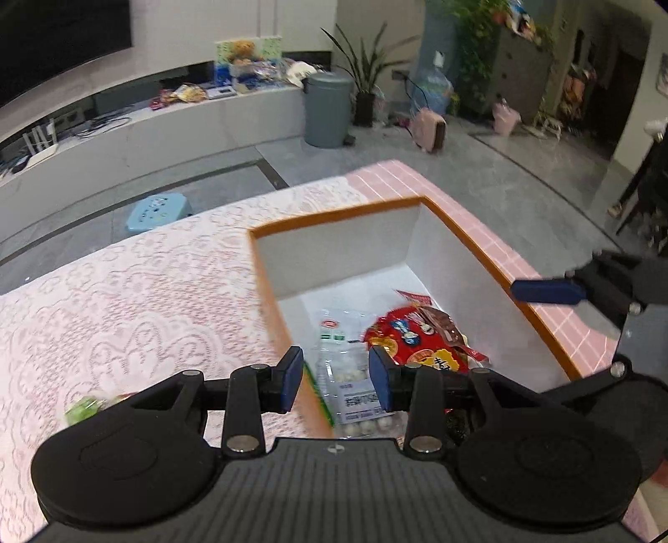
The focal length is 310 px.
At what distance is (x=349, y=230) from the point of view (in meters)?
0.345

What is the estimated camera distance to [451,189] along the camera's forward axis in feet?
4.580

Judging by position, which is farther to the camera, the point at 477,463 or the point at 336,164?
the point at 336,164

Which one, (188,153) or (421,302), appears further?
(188,153)

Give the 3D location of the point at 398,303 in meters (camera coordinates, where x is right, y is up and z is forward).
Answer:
(0.079, -0.030, 0.385)

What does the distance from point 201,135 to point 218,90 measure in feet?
0.961

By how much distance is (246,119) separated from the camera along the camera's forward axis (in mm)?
1437

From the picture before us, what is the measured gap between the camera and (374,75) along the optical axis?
5.356 feet

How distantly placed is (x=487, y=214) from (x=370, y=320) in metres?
1.181

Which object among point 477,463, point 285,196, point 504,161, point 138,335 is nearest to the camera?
point 477,463

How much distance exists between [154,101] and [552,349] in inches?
75.11

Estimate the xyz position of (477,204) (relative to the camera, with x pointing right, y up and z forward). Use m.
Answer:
(0.671, 0.355, 1.333)

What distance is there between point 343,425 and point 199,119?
1.554 m

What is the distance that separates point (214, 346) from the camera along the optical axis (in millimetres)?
327

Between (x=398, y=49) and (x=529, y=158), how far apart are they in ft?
4.132

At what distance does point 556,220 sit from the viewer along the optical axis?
134.2 cm

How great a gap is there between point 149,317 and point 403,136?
1.865 m

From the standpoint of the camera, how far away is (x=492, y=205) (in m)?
1.350

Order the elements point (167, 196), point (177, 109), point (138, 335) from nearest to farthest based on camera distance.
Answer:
point (138, 335) < point (167, 196) < point (177, 109)

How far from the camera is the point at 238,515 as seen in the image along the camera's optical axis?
1.64 inches

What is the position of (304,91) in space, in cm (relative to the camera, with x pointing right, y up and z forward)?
(-16.1, 100.1, 143.5)

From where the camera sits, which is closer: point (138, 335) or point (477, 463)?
point (477, 463)

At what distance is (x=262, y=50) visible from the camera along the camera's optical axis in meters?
1.377
